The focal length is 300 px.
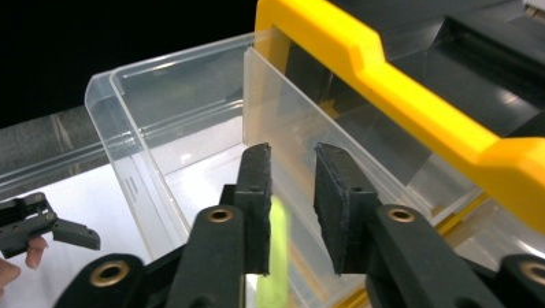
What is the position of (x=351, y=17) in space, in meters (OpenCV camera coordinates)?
(0.035, -0.060, 0.131)

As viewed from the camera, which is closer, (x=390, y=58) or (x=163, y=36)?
(x=390, y=58)

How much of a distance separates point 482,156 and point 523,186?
0.043ft

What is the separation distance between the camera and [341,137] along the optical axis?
10.6 centimetres

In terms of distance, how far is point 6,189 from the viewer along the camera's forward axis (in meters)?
1.07

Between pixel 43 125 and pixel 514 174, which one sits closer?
pixel 514 174

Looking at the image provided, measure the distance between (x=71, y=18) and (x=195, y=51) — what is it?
1251 mm

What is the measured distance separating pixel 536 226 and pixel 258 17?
0.15 metres

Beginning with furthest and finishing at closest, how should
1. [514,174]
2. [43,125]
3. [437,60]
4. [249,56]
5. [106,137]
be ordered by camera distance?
1. [43,125]
2. [249,56]
3. [437,60]
4. [106,137]
5. [514,174]

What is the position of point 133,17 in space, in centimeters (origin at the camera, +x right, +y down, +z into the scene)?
(-57.4, -56.6, 120.6)

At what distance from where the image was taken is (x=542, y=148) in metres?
0.09

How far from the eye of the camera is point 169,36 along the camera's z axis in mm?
1372

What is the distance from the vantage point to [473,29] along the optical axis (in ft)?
0.46

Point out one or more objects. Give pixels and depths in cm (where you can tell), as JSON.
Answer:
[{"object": "clear divider", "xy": [280, 103]}, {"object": "pulled-out drawer", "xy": [156, 123], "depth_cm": 15.4}]

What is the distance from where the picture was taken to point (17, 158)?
46.00 inches

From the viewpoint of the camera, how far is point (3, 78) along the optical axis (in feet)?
3.54

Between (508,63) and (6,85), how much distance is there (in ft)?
4.91

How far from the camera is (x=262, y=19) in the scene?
15.8cm
